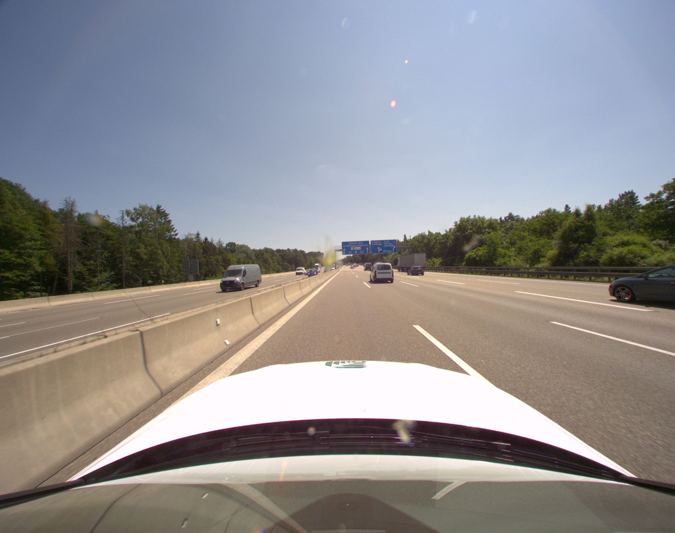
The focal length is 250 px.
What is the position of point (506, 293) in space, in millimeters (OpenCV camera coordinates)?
(8138, 1411, 12535)

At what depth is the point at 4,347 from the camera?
7.19 m

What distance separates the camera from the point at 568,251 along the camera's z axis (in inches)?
1078

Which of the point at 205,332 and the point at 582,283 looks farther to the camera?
the point at 582,283

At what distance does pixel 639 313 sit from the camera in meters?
7.19

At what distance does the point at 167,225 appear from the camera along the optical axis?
60969mm

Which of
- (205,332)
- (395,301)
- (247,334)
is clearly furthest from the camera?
(395,301)

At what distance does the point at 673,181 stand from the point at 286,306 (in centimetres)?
7894

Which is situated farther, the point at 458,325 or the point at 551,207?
the point at 551,207

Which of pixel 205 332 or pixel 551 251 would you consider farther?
pixel 551 251

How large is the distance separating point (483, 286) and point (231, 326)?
1625 cm

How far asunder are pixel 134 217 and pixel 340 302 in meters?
68.6

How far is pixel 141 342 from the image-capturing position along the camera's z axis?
3016 mm

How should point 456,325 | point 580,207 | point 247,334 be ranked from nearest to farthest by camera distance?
point 247,334 < point 456,325 < point 580,207

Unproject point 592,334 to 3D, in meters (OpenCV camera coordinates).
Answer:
(5.21, 1.42, 5.26)

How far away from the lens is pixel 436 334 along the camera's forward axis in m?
5.51

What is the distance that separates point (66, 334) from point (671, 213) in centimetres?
7953

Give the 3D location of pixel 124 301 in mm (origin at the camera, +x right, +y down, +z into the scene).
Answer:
(-18598, 3056, 21555)

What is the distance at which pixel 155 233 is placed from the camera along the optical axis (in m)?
60.2

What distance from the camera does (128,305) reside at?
17551mm

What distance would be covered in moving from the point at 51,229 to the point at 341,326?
211 ft

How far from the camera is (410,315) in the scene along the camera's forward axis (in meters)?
7.65

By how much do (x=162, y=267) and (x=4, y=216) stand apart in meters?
25.5
